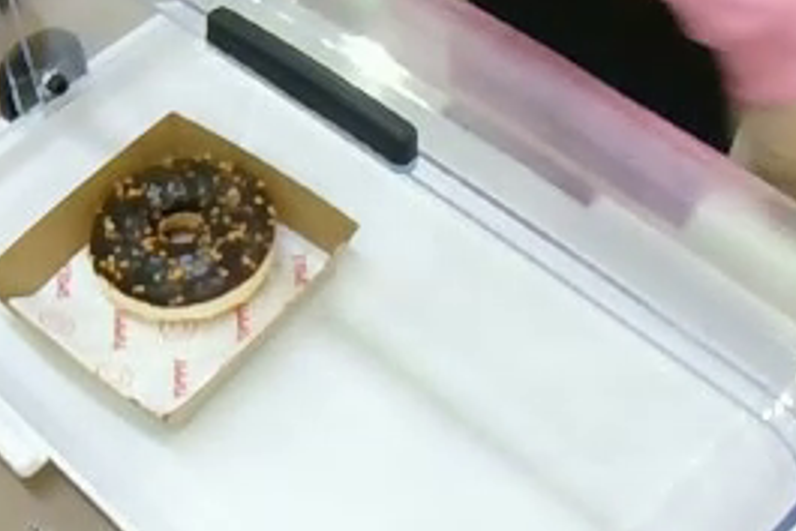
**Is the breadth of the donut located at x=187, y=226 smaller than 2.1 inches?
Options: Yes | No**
No

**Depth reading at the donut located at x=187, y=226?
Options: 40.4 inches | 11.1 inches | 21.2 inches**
21.2 inches

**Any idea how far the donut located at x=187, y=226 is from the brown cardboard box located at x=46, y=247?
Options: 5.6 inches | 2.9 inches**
2.9 inches

